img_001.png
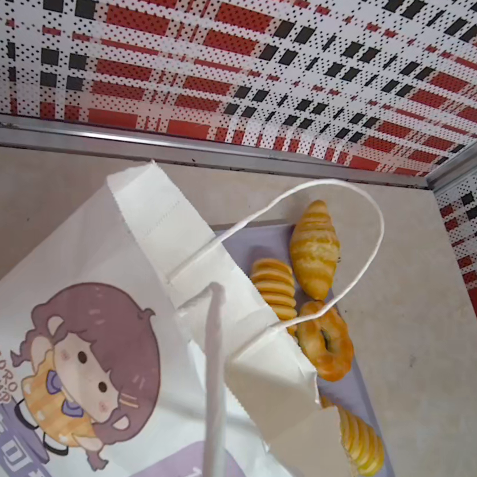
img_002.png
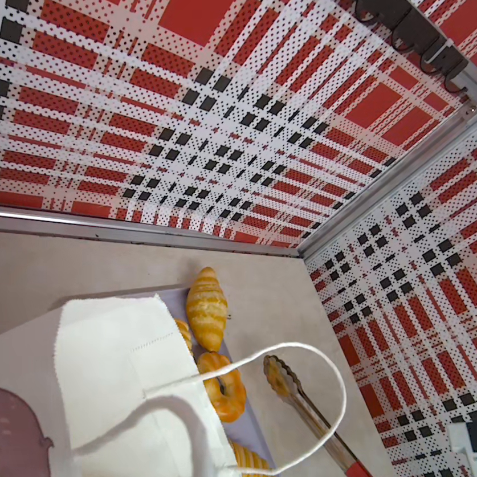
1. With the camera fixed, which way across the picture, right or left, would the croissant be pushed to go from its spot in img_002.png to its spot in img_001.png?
right
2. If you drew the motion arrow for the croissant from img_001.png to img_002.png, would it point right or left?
left
